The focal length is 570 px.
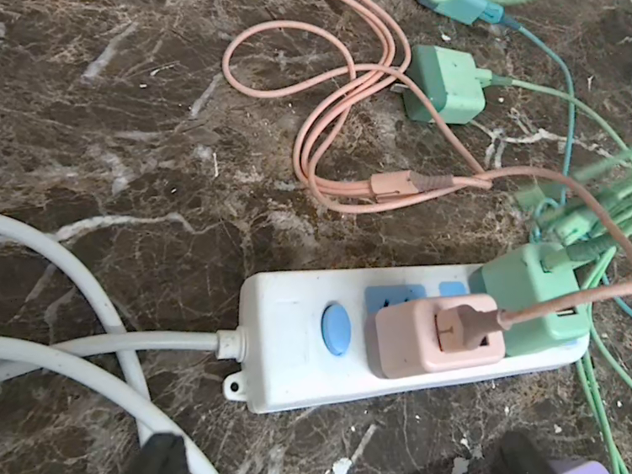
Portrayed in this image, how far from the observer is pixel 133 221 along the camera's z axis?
0.874 ft

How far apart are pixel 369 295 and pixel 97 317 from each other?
11.8cm

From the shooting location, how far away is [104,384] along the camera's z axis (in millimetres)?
225

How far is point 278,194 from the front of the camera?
29.8cm

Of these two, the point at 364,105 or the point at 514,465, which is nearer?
the point at 514,465

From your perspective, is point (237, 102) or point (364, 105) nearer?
point (237, 102)

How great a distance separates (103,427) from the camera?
0.790ft

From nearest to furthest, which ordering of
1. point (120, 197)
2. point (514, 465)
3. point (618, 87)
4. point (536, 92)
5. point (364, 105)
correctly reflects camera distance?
point (514, 465)
point (120, 197)
point (364, 105)
point (536, 92)
point (618, 87)

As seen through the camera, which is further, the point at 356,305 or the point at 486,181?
the point at 486,181

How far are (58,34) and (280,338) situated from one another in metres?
0.178

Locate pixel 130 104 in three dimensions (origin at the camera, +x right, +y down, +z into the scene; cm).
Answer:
(-9.3, -6.3, 28.1)

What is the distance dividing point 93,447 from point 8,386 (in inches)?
1.54

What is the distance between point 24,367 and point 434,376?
0.167 metres

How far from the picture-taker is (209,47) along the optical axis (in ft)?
1.008

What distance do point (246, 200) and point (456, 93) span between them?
14.4 centimetres

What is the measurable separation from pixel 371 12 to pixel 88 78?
0.185 metres

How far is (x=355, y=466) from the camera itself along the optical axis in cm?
27.5

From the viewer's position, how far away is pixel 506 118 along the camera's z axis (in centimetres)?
38.1

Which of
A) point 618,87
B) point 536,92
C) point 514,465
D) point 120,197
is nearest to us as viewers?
point 514,465

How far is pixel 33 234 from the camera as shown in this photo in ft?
0.789

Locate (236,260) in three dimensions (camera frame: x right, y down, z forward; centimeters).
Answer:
(-3.8, 0.9, 28.0)

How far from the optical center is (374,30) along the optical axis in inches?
14.15

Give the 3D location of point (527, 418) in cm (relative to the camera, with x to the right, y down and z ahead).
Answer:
(11.4, 8.8, 31.7)
